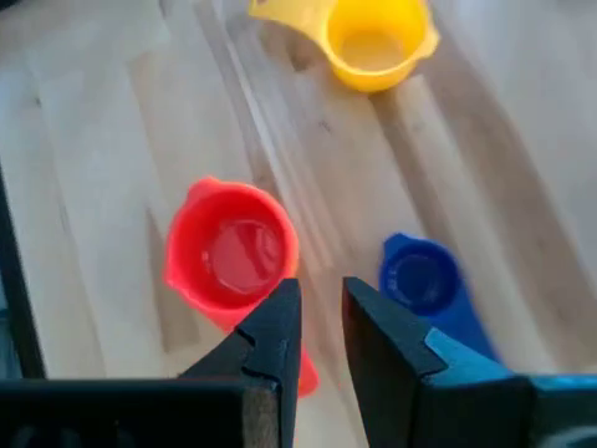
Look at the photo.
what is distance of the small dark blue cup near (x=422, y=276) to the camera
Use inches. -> 11.0 in
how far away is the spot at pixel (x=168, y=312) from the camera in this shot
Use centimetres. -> 31.0 cm
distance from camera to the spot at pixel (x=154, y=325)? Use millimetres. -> 310 mm
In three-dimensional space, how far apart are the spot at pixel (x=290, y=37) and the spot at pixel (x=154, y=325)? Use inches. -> 10.0 in
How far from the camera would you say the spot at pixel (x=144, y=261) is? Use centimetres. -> 31.8 cm
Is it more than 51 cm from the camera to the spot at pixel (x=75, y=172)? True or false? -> false
